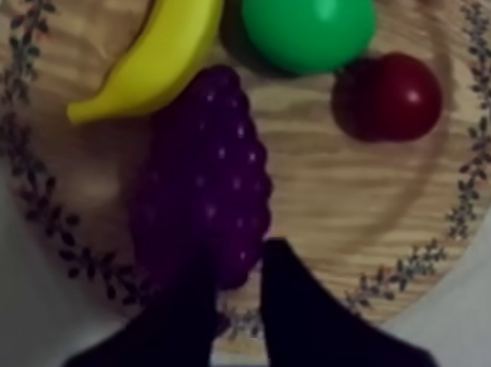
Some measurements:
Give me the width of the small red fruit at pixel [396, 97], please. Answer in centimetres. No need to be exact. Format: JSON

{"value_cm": 5}

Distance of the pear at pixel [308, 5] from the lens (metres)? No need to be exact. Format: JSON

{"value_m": 0.22}

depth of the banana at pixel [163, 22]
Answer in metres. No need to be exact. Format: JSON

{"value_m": 0.23}

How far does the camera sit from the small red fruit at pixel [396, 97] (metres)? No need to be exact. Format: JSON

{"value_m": 0.24}

